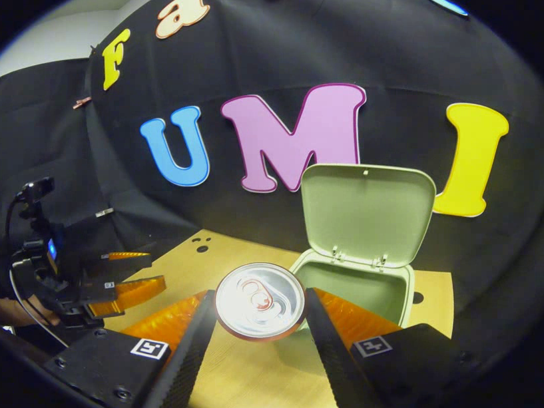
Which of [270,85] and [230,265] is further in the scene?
[230,265]

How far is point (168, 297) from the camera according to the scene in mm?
612

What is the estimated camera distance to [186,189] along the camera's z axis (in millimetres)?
782

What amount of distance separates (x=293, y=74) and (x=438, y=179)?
400mm

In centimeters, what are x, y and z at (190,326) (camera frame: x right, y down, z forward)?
(-4.2, 7.4, 9.0)

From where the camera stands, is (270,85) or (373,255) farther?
(270,85)

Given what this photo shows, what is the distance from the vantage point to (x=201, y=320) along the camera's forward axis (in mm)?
99

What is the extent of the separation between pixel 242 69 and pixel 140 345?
56.5cm

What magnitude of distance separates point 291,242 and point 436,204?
50.5 centimetres

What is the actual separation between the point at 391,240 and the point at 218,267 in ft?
2.132

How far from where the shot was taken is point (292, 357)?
0.376 metres

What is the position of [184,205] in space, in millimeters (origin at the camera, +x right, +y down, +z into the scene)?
(-378, 7, 877)

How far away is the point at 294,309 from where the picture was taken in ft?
0.399

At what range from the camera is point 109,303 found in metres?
0.173

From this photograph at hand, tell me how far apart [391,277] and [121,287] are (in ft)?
1.324

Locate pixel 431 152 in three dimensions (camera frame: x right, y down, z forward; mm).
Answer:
(329, -117, 337)

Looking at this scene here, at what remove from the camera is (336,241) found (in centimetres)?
35.0

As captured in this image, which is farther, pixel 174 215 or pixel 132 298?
pixel 174 215

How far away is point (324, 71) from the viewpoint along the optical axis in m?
0.349

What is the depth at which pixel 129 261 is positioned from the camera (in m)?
0.283

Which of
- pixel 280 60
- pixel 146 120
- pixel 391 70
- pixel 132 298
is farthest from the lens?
pixel 146 120

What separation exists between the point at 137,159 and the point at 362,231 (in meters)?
0.895

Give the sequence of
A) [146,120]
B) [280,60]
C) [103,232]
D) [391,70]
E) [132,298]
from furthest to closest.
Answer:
[103,232] → [146,120] → [280,60] → [391,70] → [132,298]
